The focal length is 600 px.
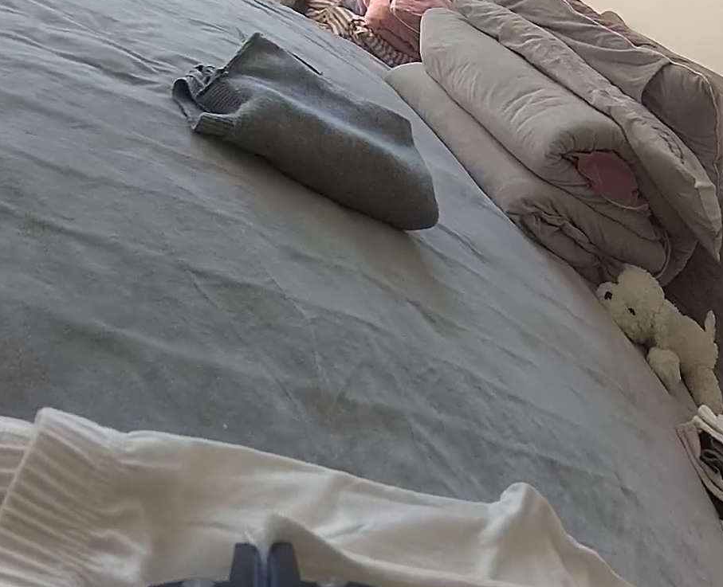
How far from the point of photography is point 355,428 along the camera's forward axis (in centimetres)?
26.1

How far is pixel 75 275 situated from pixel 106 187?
0.262ft

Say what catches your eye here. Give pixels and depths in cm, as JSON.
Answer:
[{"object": "grey bed", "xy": [27, 172], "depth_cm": 24.6}, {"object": "folded grey sweater", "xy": [314, 133], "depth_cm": 43.7}]

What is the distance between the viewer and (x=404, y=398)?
308 mm

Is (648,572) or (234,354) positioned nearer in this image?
(234,354)

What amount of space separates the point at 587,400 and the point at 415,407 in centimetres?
31.7

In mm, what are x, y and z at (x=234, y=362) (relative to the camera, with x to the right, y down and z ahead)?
(-52, 28, 241)

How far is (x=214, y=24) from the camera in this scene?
76.6 centimetres

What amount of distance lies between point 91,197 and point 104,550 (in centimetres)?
18.8

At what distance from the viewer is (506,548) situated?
254 mm

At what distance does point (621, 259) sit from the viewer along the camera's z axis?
1.080m

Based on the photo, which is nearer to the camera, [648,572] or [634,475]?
[648,572]

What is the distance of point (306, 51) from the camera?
3.319ft

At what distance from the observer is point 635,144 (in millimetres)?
921

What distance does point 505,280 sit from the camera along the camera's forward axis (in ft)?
2.142

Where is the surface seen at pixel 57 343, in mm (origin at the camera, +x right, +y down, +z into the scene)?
(-102, 14, 184)

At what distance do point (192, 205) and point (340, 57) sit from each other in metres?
0.998

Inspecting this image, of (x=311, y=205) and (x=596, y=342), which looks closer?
(x=311, y=205)
